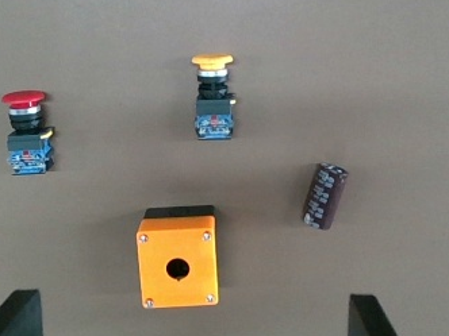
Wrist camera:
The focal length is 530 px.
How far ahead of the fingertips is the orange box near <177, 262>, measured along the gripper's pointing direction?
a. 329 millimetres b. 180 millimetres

a

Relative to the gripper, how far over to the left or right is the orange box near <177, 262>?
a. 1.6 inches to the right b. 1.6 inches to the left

b

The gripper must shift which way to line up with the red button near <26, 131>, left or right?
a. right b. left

b

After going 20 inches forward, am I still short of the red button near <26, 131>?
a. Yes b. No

b

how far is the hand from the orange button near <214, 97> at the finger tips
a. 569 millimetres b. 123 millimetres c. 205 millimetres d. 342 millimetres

d

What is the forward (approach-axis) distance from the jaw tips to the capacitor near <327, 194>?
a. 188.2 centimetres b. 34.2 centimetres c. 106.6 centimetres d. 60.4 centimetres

b

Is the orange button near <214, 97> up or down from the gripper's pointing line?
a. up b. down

a

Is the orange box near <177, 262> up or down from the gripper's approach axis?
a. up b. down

b

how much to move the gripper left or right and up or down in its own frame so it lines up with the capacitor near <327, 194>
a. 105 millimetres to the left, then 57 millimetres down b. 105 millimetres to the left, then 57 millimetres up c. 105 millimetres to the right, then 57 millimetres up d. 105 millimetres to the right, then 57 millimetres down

d

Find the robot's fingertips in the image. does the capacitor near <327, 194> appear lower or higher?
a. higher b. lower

a

